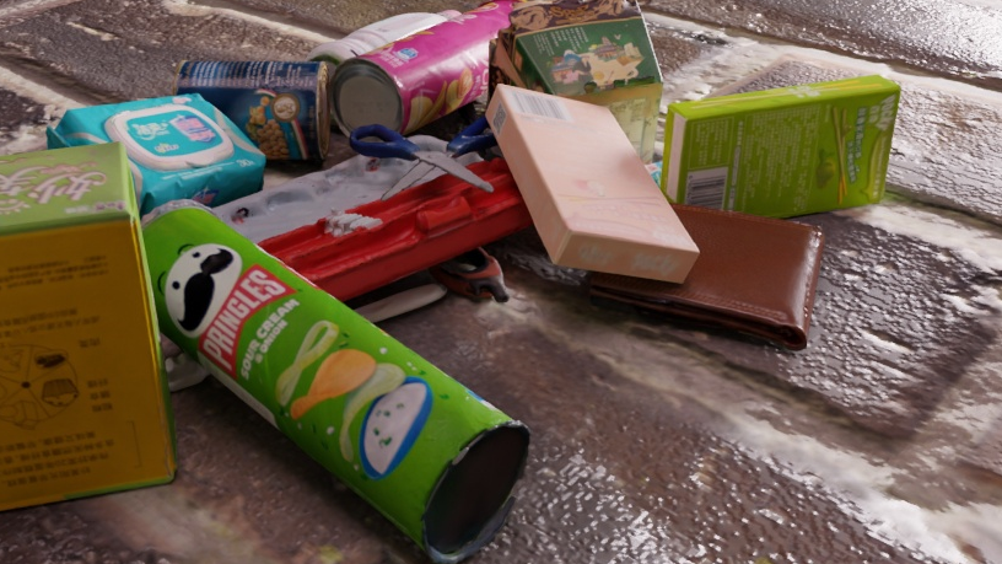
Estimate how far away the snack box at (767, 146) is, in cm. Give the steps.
Edge pixels: (662, 169), (891, 137)
True size across the line of sight ≈ 15.2 cm
Apparent size = √((891 − 662)² + (169 − 137)²) = 231 px
Focal length ≈ 1130 px
Depth = focal length × true size / apparent size = 1130 × 15.2 / 231 = 74.4 cm
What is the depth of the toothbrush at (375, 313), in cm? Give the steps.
Edge pixels: (164, 355), (445, 296)
True size across the line of sight ≈ 16.3 cm
Apparent size = √((445 − 164)² + (355 − 296)²) = 287 px
Depth = focal length × true size / apparent size = 1130 × 16.3 / 287 = 64.2 cm
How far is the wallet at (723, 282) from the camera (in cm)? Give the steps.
Edge pixels: (589, 276), (807, 337)
True size across the line of sight ≈ 13.5 cm
Apparent size = √((807 − 589)² + (337 − 276)²) = 226 px
Depth = focal length × true size / apparent size = 1130 × 13.5 / 226 = 67.5 cm
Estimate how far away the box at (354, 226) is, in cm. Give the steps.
Edge pixels: (250, 239), (501, 157)
True size across the line of sight ≈ 16.7 cm
Apparent size = √((501 − 250)² + (239 − 157)²) = 264 px
Depth = focal length × true size / apparent size = 1130 × 16.7 / 264 = 71.5 cm
